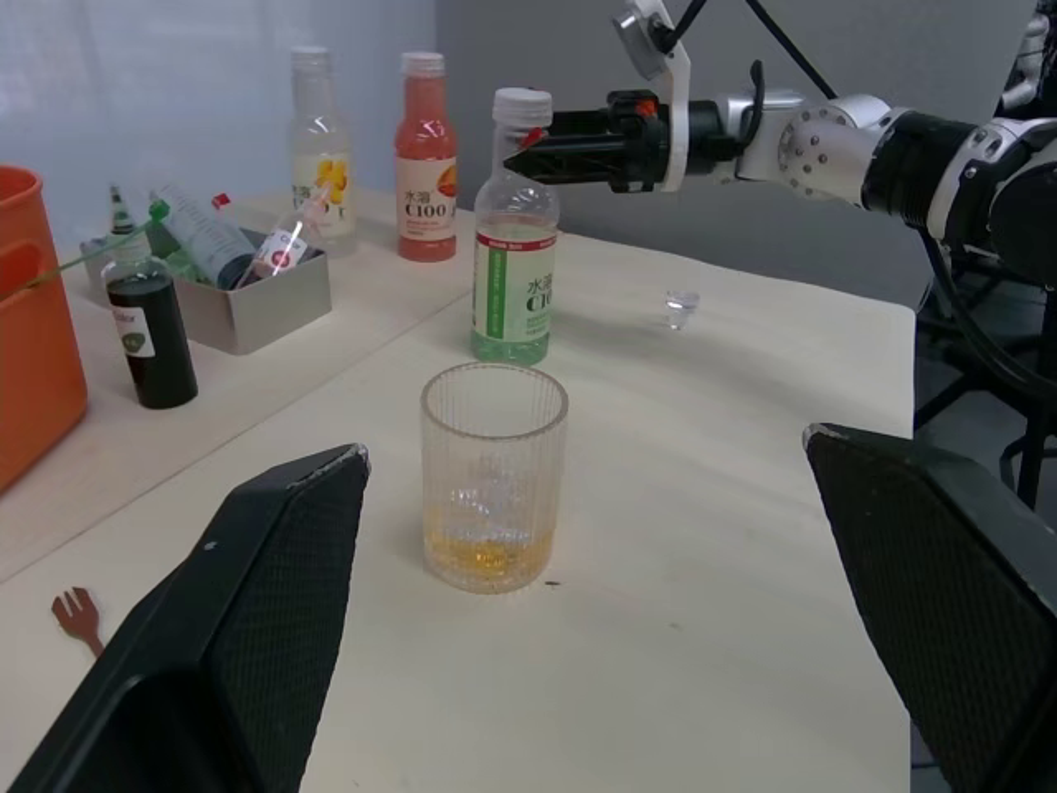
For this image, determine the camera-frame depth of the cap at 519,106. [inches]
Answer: around 16.6 in
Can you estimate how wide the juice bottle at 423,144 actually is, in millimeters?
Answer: around 57 mm
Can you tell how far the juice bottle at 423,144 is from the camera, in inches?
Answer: around 25.1 in
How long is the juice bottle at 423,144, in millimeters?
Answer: around 195 mm
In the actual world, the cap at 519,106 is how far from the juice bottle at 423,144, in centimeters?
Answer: around 24.2 cm
